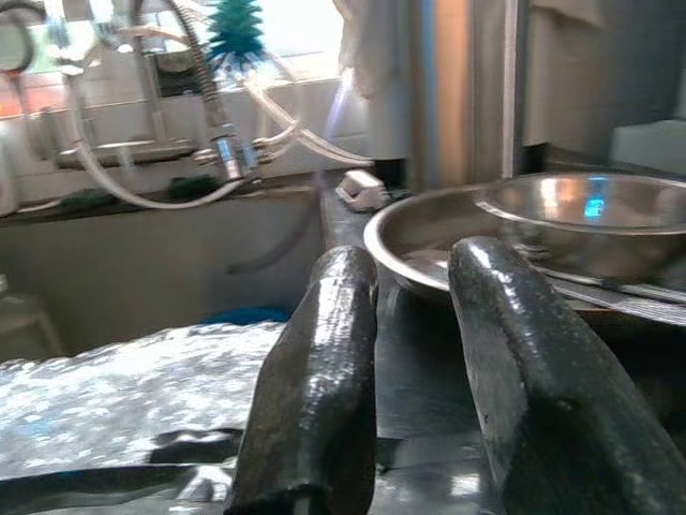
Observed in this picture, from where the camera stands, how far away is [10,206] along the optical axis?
573 mm

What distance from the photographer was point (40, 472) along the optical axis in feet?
0.42

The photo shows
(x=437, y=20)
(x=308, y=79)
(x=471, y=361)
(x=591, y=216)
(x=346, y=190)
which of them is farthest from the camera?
(x=308, y=79)

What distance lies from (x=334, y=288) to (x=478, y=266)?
0.03m

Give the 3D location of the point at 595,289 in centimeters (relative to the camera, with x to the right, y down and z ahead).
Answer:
(10.4, 1.5, 17.3)

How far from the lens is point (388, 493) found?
128mm

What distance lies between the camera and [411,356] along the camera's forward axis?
19.0 centimetres

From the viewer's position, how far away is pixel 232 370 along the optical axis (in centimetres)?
15.8

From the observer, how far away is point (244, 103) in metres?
0.57

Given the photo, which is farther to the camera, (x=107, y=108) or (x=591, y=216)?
(x=107, y=108)

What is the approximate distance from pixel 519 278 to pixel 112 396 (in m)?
0.14

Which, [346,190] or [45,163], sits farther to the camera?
[45,163]

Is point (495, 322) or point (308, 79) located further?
point (308, 79)

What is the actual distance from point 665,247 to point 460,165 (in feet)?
0.65

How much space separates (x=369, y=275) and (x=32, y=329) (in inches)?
24.20

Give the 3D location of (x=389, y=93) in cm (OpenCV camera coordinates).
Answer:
(4.9, -16.2, 43.5)

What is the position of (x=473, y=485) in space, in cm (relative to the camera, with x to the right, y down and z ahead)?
(4.0, 7.1, 13.0)

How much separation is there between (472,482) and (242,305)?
1.669ft

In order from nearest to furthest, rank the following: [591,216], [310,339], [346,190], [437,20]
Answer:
[310,339]
[591,216]
[437,20]
[346,190]

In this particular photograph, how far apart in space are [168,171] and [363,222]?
33.7 cm

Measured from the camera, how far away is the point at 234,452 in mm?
129

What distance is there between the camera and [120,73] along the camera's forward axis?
55.1 centimetres

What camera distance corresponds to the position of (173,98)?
55.6 centimetres
